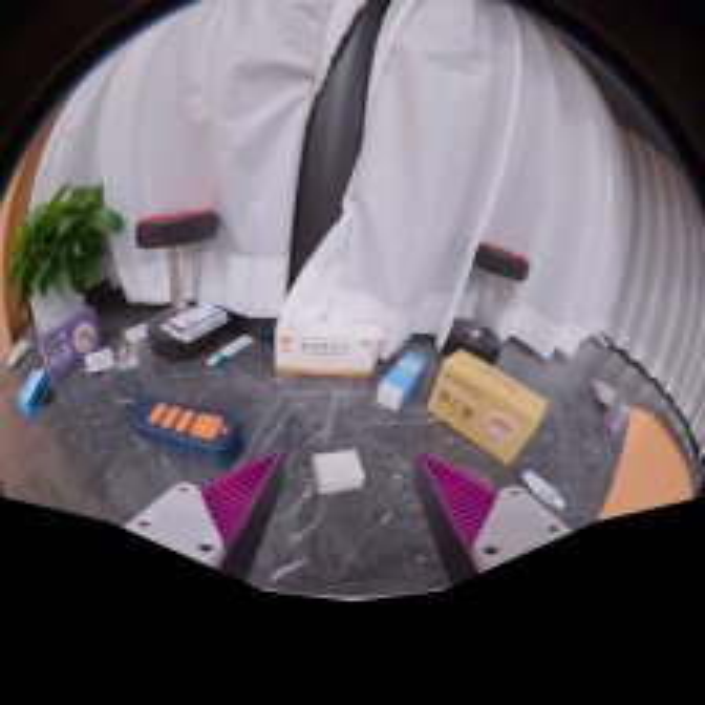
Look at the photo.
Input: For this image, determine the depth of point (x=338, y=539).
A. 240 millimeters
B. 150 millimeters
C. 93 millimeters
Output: A
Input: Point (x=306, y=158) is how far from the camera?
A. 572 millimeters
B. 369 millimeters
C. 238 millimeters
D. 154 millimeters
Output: B
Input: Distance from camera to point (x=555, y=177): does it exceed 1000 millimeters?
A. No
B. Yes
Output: A
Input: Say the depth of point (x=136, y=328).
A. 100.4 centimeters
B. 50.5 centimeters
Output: B
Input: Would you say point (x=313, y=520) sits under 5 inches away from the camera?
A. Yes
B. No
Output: B
